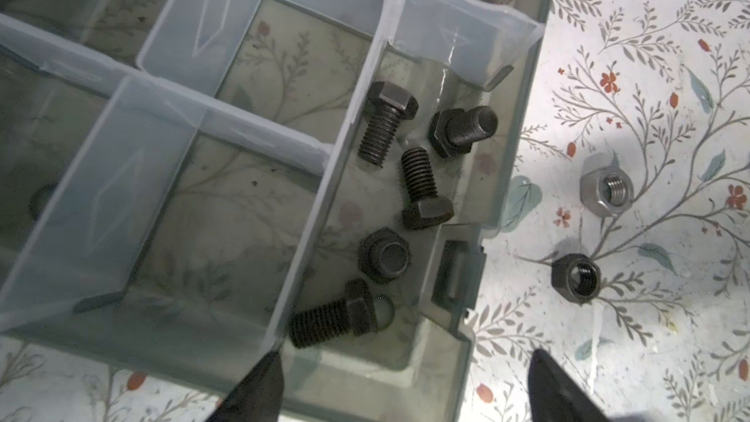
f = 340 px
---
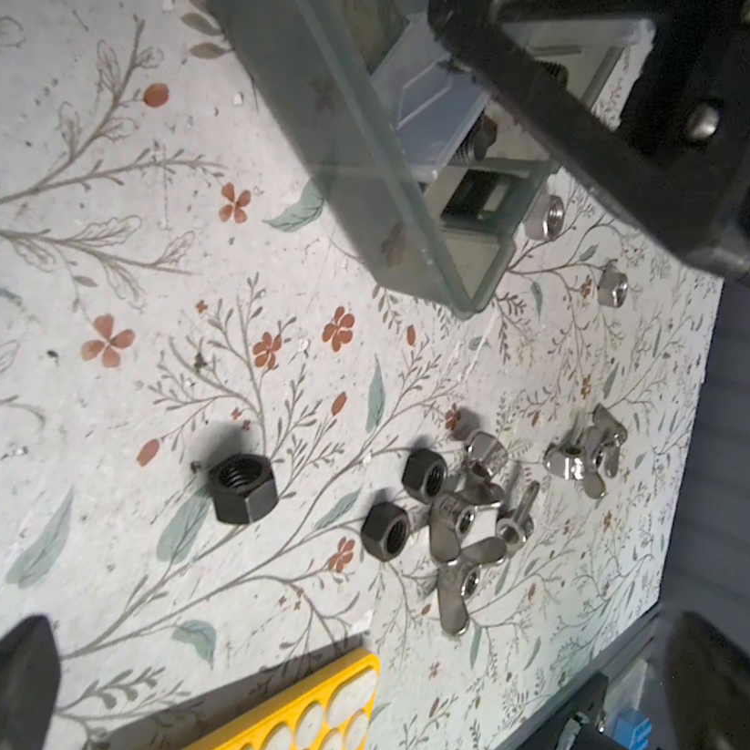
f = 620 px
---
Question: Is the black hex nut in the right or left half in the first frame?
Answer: right

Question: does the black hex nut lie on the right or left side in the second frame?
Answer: left

